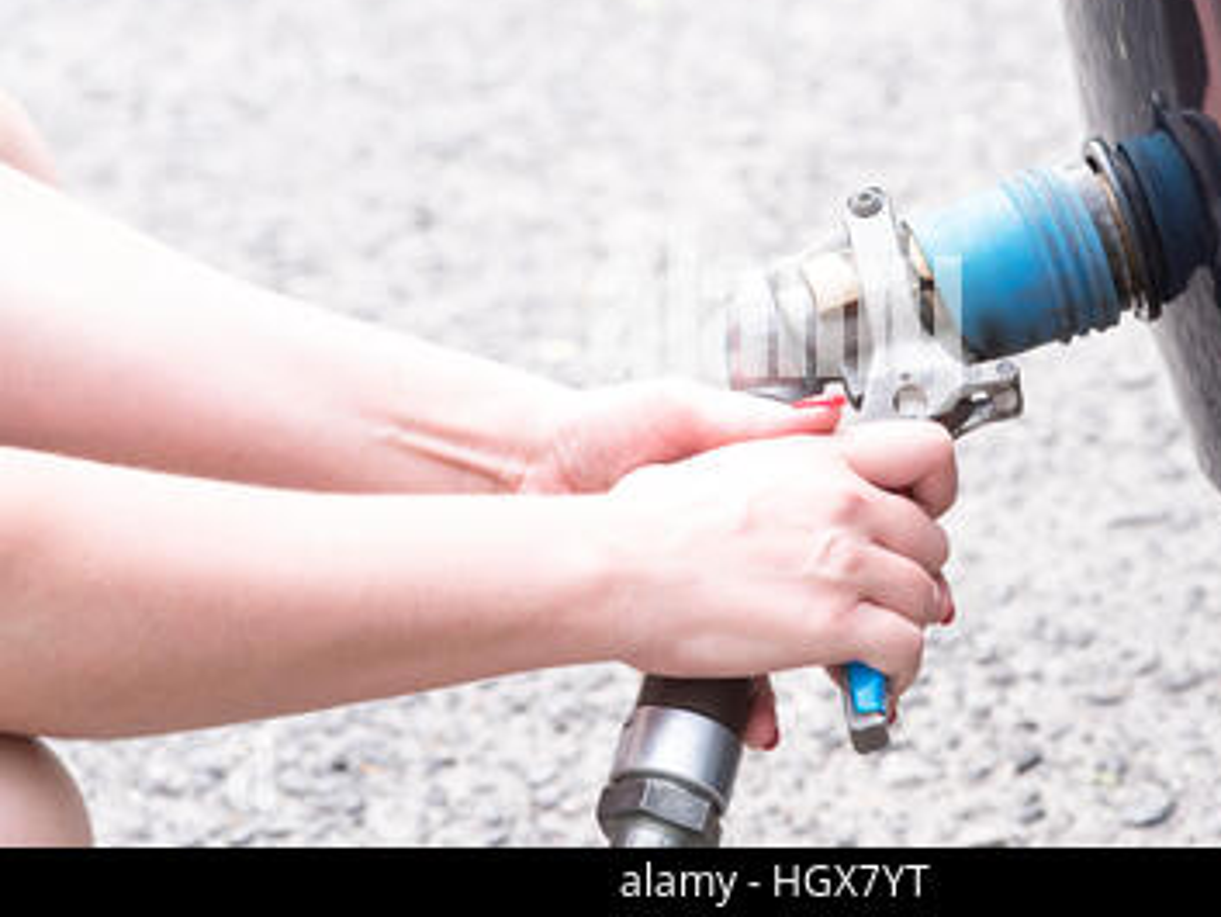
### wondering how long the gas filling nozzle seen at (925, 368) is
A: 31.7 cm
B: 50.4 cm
A: 31.7 cm

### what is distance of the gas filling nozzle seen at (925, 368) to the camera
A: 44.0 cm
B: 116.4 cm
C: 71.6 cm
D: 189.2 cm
B: 116.4 cm

